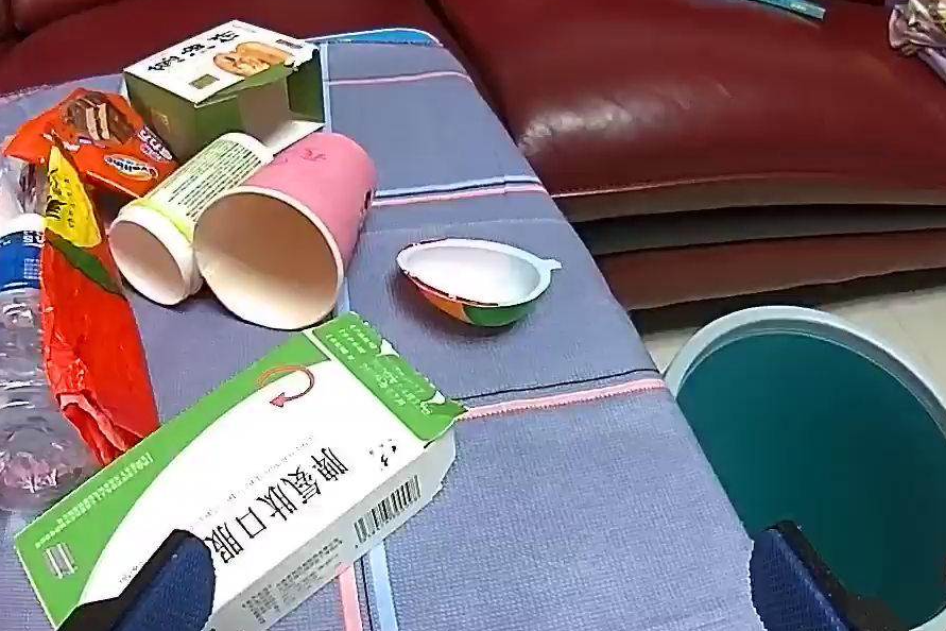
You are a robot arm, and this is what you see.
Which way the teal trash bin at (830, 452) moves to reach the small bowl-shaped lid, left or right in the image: left.
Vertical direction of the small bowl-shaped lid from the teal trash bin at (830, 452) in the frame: up
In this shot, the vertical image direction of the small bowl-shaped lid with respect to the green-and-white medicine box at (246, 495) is up.
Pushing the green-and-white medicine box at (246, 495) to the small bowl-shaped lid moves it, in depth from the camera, farther
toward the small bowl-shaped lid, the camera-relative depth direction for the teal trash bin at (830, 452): closer
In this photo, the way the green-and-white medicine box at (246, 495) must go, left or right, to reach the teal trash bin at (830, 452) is right.
